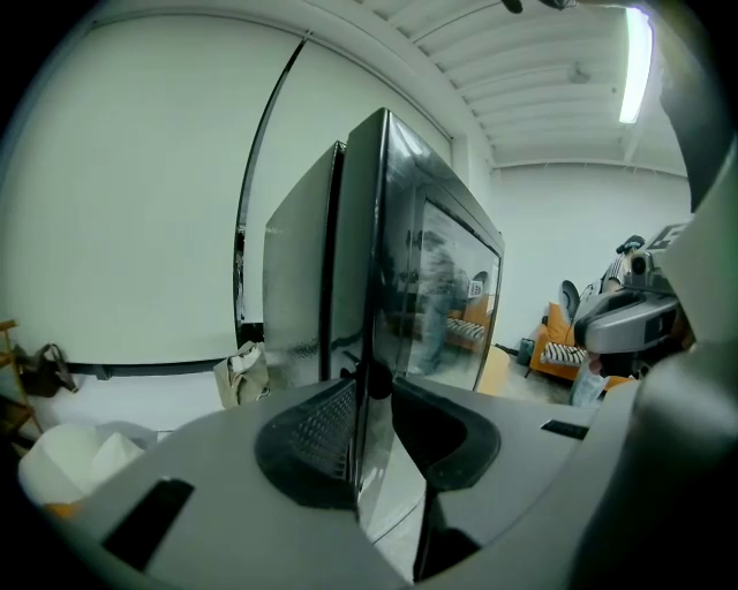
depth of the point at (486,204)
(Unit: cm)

185cm

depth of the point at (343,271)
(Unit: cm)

11cm

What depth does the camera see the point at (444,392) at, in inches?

3in

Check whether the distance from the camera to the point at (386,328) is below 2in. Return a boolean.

false

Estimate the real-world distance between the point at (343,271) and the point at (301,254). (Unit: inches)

2in

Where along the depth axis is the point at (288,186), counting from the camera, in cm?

74cm

